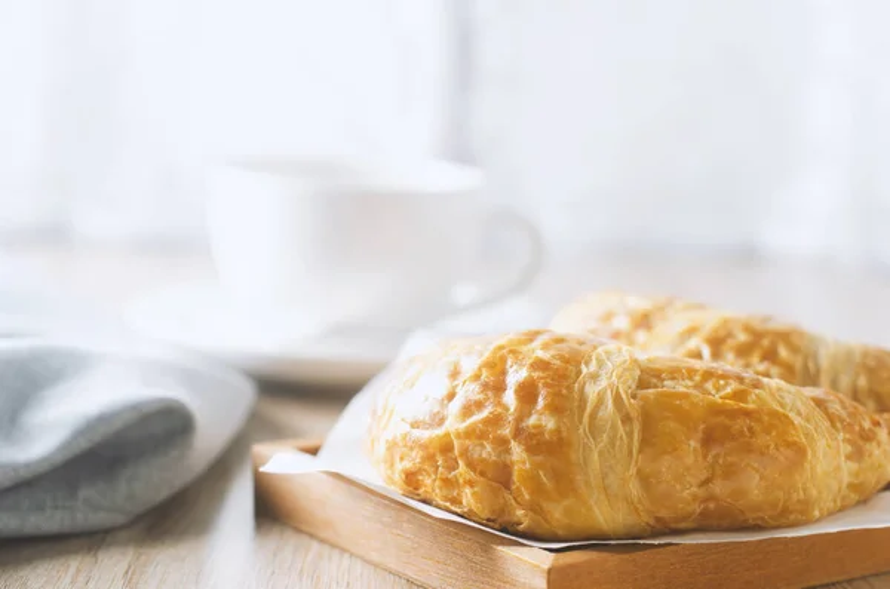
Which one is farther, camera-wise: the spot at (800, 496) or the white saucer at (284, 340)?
white saucer at (284, 340)
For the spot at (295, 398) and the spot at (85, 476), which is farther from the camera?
spot at (295, 398)
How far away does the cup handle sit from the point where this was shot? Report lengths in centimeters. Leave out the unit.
66.4
